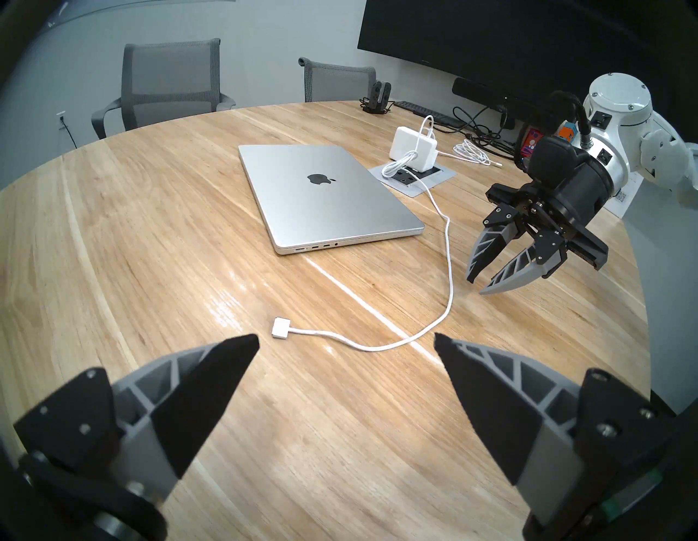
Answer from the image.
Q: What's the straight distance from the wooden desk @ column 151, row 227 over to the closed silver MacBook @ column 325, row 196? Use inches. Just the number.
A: 9.3
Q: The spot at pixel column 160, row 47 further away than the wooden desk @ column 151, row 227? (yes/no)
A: yes
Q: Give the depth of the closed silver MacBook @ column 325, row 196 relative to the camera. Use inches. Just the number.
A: 15.5
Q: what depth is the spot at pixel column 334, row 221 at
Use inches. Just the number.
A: 13.9
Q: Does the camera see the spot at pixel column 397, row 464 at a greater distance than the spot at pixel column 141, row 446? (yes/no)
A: yes
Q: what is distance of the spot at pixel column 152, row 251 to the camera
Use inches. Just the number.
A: 10.8
